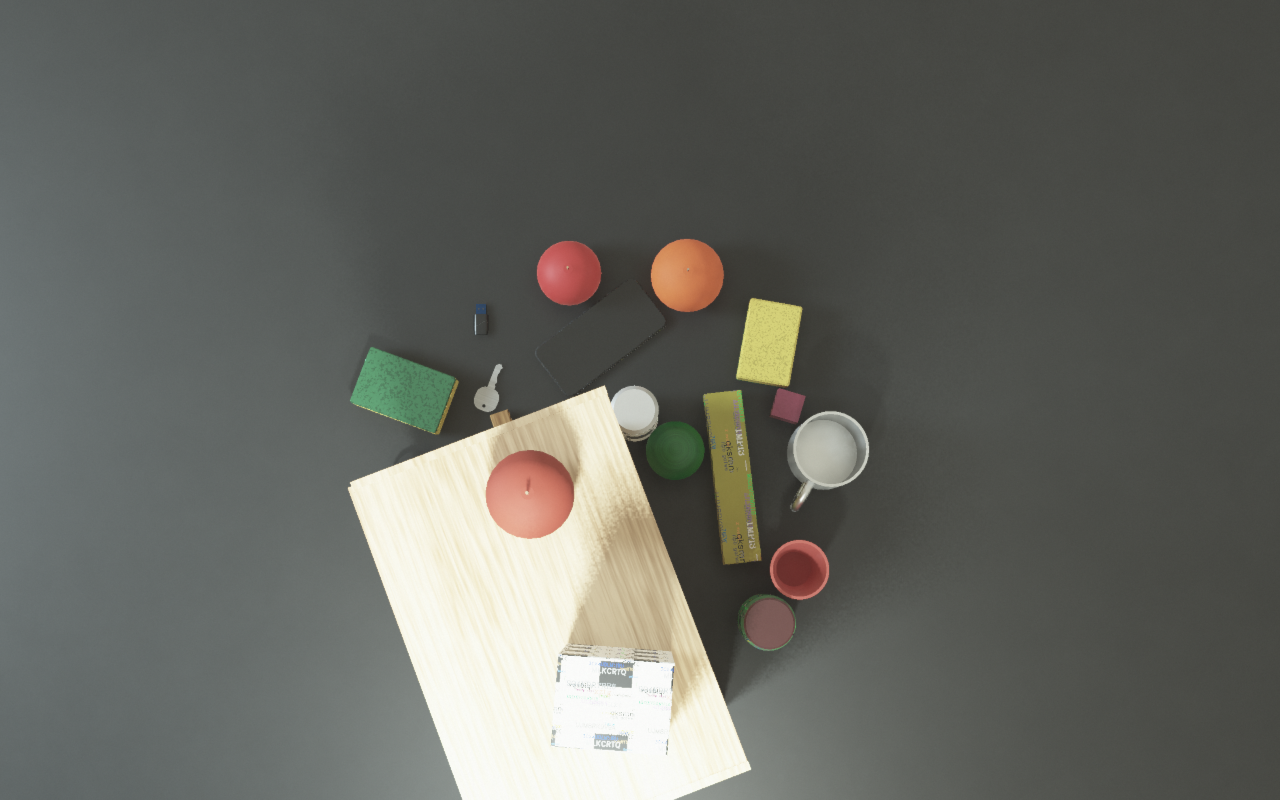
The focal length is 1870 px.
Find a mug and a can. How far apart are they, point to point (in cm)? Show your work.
Mug: pixel (826, 453), depth ≈ 214.9 cm
Can: pixel (635, 412), depth ≈ 202.3 cm
Gap across the image ≈ 22.5 cm
Depth gap = 214.9 - 202.3 = 12.6 cm
Total distance = sqrt(gap across the image^2 + depth gap^2) = sqrt(22.5^2 + 12.6^2) = 25.8 cm
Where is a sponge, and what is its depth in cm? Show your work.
Pixel: (769, 343)
Edge pixels: (762, 383), (776, 302)
Size in the image = sqrt((776 - 762)^2 + (383 - 302)^2) = 82 px
Real size ≈ 9.4 cm
Distance = focal length * real size / size in the image = 1870 * 9.4 / 82 = 214.4 cm
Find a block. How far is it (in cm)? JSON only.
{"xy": [787, 406], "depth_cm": 212.5}
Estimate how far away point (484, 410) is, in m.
2.15
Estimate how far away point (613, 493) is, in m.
1.56
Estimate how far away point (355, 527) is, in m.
2.15
